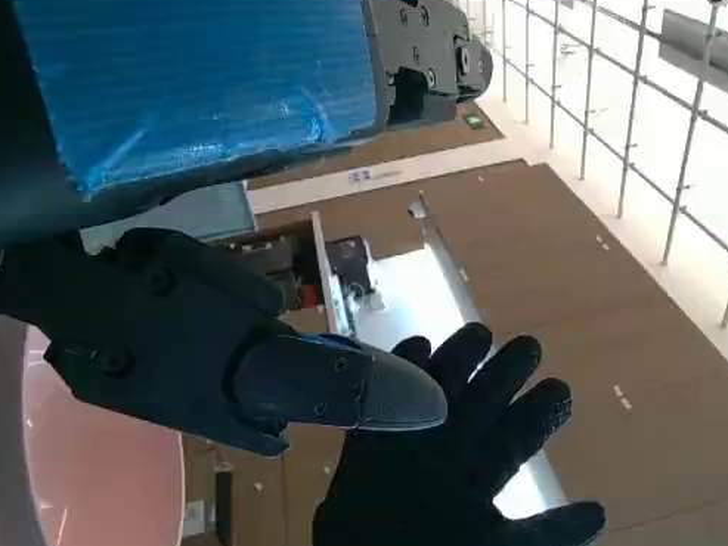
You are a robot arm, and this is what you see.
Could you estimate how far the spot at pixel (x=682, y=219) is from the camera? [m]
3.21
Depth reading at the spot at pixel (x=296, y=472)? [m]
2.18
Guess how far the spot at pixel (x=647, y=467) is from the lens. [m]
2.07
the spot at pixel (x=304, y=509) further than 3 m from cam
No.
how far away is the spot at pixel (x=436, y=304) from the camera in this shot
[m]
3.17
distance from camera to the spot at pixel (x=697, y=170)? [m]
3.02
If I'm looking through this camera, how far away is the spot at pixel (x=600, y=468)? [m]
2.10
